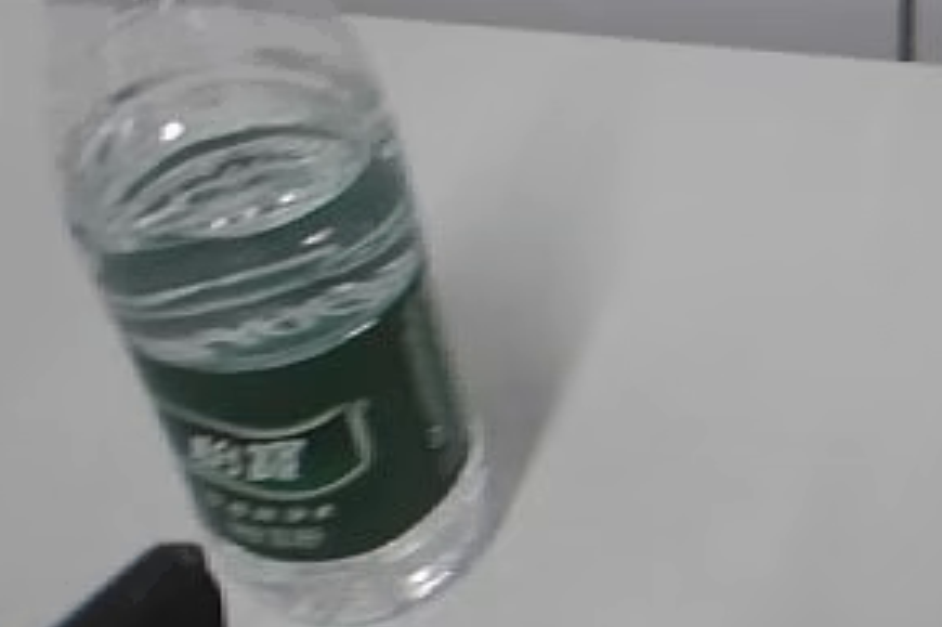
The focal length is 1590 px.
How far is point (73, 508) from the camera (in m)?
0.36
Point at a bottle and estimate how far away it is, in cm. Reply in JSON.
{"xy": [261, 264], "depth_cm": 26.7}
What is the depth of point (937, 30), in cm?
49.8
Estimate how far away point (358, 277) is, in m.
0.28
